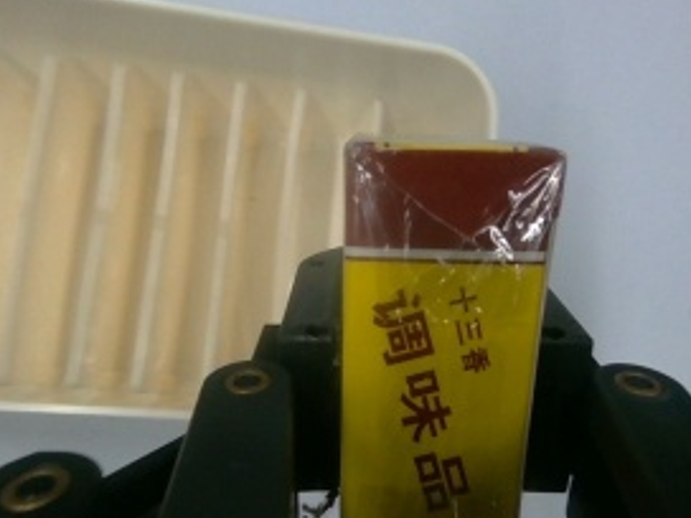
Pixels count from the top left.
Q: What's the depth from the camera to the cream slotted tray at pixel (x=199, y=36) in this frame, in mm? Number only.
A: 206
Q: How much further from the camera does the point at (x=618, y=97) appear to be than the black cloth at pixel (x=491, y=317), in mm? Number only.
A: Not in view
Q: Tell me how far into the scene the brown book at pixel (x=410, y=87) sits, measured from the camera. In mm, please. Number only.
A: Not in this picture
